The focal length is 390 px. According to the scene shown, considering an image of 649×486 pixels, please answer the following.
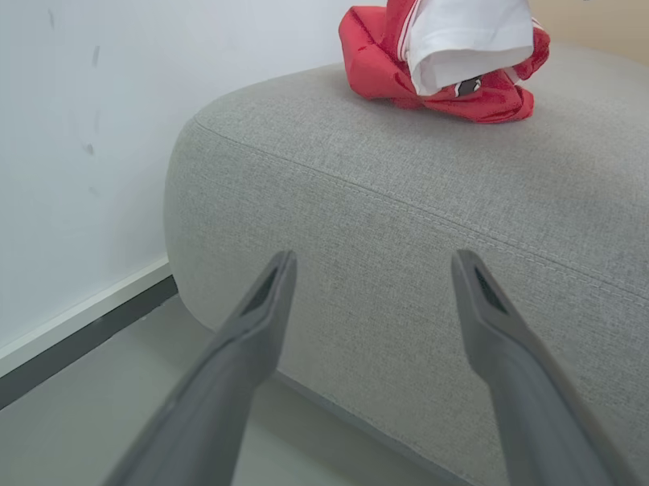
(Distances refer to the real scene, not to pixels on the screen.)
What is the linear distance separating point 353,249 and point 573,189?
164 millimetres

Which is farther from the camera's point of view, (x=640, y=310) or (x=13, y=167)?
(x=13, y=167)

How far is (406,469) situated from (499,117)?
37.9 cm

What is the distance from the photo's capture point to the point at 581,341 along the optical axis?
0.220m

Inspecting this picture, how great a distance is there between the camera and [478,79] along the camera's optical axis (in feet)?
0.979

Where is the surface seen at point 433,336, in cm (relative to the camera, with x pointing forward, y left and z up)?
(26.7, -7.7, -6.6)

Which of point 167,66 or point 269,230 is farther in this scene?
point 167,66

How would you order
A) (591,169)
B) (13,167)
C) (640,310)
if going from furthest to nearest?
(13,167) > (591,169) > (640,310)

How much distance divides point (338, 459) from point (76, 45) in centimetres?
49.9

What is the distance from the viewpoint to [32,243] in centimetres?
42.4

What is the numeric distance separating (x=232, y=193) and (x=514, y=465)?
0.301 meters

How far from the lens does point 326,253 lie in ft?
0.978

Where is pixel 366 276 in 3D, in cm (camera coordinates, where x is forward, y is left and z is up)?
(28.5, -3.2, -2.5)

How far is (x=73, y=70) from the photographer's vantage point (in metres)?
0.397

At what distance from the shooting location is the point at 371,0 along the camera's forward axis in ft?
2.434

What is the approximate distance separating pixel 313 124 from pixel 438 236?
147 millimetres

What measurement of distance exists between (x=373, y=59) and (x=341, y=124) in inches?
2.52

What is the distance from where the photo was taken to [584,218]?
240 mm

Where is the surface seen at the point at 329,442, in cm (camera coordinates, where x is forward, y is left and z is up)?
(44.1, -0.6, -22.8)

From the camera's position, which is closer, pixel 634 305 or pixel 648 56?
pixel 634 305

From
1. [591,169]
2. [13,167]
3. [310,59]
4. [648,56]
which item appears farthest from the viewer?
[648,56]

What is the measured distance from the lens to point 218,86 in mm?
544

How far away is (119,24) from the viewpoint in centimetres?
41.4
